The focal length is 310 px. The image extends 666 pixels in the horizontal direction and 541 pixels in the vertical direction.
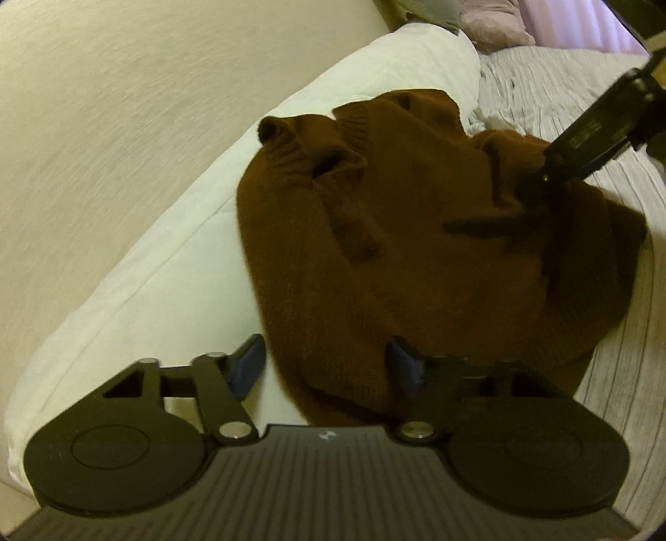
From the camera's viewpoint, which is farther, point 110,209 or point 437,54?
point 437,54

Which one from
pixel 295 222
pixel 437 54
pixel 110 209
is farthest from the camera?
pixel 437 54

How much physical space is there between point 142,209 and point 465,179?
31.4cm

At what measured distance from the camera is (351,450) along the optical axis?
5.5 centimetres

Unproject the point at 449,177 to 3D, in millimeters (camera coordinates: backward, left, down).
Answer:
(-237, -101, -74)

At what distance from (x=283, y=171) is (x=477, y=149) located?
0.593ft

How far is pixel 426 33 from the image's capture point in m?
0.550

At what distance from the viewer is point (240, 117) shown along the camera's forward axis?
36.5cm

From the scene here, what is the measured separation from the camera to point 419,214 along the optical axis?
0.739 feet

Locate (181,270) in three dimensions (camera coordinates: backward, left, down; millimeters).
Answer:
(-178, 92, 2)

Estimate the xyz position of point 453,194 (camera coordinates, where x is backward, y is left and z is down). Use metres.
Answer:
(-0.232, -0.101, -0.058)

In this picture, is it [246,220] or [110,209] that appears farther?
[110,209]

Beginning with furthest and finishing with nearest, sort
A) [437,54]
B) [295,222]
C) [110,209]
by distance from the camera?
[437,54] > [110,209] > [295,222]

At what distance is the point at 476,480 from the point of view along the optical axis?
4.1 cm

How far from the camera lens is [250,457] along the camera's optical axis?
0.052 metres

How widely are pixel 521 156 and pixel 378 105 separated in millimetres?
135

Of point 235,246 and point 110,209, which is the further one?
point 110,209

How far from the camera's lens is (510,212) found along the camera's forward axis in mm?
218

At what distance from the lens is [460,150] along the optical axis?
9.77 inches

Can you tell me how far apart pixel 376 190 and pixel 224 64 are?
0.303 meters

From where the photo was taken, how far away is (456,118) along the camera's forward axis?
317 millimetres

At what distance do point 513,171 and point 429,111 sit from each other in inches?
4.65

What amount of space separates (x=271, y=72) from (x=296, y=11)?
185mm
